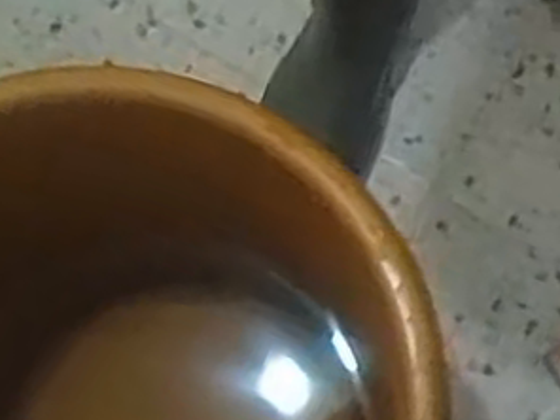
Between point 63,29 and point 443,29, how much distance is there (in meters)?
0.301

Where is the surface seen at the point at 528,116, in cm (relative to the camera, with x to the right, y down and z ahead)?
(19.1, -7.2, 92.8)

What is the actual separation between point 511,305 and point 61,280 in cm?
32.3

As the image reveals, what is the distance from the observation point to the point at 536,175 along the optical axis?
0.915 m

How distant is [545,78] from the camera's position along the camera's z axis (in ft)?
3.062

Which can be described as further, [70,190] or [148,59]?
[148,59]

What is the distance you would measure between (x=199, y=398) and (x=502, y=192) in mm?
274

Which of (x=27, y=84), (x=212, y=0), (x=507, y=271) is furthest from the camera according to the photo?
(x=212, y=0)

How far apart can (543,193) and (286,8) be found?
0.253 metres

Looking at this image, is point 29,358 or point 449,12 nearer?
point 29,358

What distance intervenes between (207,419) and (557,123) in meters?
0.347

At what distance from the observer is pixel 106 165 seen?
2.477 feet

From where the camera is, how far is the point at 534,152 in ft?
3.019

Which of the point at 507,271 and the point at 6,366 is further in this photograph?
the point at 507,271

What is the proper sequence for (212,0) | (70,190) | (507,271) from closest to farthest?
(70,190) < (507,271) < (212,0)

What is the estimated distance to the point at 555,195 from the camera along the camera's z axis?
910 millimetres

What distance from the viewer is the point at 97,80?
0.603 meters

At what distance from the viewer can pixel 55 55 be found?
38.66 inches

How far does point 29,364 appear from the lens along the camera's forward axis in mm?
791

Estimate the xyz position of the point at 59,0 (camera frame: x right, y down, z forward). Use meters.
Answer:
(-0.175, -0.167, 0.991)

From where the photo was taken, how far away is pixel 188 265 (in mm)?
846

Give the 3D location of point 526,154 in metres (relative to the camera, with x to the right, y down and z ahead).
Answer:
(0.188, -0.042, 0.920)

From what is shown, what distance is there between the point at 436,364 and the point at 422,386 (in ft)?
0.039
